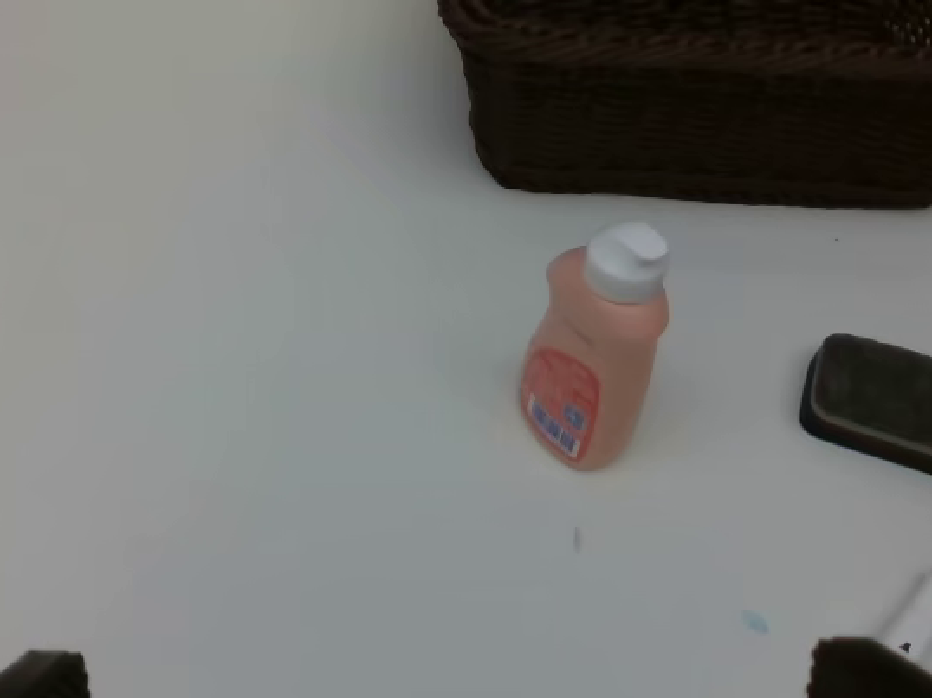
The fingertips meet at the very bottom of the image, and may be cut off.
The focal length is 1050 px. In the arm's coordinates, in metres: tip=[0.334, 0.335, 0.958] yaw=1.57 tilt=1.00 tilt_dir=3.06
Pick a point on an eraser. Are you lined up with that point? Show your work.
Eraser: pixel (887, 404)
Spot straight below the gripper: below the image
Offset right in the image ~ 0.221 m
Offset up in the image ~ 0.205 m
Image right, in the arm's axes = (cos(yaw), sin(yaw)) = (cos(1.57), sin(1.57)) = (0.001, 1.000)
Image up, in the arm's axes = (-sin(yaw), cos(yaw)) = (-1.000, 0.001)
Move = offset right * image right + offset up * image up = 0.221 * (0.001, 1.000) + 0.205 * (-1.000, 0.001) = (-0.205, 0.221) m
Target = tip + move = (0.334, 0.335) + (-0.205, 0.221) = (0.129, 0.556) m
Length of the move = sqrt((-0.205)**2 + 0.221**2) = 0.301 m
Lined up (within 0.02 m)? 0.301 >= 0.02, so no
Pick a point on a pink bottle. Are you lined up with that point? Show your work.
Pink bottle: pixel (596, 362)
Spot straight below the gripper: below the image
Offset right in the image ~ 0.083 m
Offset up in the image ~ 0.179 m
Image right, in the arm's axes = (cos(yaw), sin(yaw)) = (cos(1.57), sin(1.57)) = (0.001, 1.000)
Image up, in the arm's axes = (-sin(yaw), cos(yaw)) = (-1.000, 0.001)
Move = offset right * image right + offset up * image up = 0.083 * (0.001, 1.000) + 0.179 * (-1.000, 0.001) = (-0.179, 0.083) m
Target = tip + move = (0.334, 0.335) + (-0.179, 0.083) = (0.155, 0.418) m
Length of the move = sqrt((-0.179)**2 + 0.083**2) = 0.197 m
Lined up (within 0.02 m)? 0.197 >= 0.02, so no
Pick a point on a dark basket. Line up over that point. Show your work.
Dark basket: pixel (705, 104)
Spot straight below the gripper: below the image
Offset right in the image ~ 0.145 m
Offset up in the image ~ 0.323 m
Image right, in the arm's axes = (cos(yaw), sin(yaw)) = (cos(1.57), sin(1.57)) = (0.001, 1.000)
Image up, in the arm's axes = (-sin(yaw), cos(yaw)) = (-1.000, 0.001)
Move = offset right * image right + offset up * image up = 0.145 * (0.001, 1.000) + 0.323 * (-1.000, 0.001) = (-0.323, 0.145) m
Target = tip + move = (0.334, 0.335) + (-0.323, 0.145) = (0.011, 0.480) m
Length of the move = sqrt((-0.323)**2 + 0.145**2) = 0.354 m
Lined up to begin with (within 0.02 m)? 0.354 >= 0.02, so no
